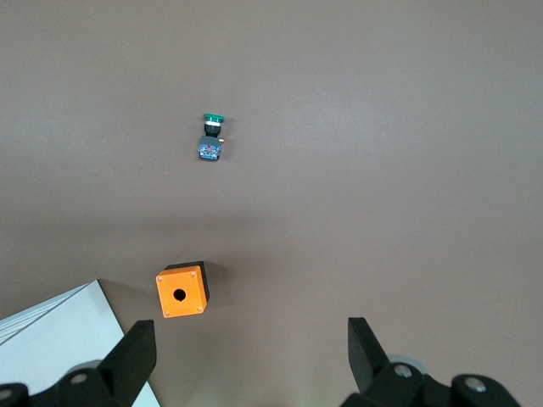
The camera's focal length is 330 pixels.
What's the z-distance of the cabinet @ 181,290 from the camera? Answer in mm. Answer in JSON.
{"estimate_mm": 583}
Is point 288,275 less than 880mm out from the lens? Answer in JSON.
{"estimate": true}
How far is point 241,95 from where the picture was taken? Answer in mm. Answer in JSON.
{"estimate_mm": 588}
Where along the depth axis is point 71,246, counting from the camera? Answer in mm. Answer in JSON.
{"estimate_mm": 626}
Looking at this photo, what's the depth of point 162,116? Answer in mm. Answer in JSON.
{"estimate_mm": 594}
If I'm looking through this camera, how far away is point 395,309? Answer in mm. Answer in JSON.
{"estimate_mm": 642}
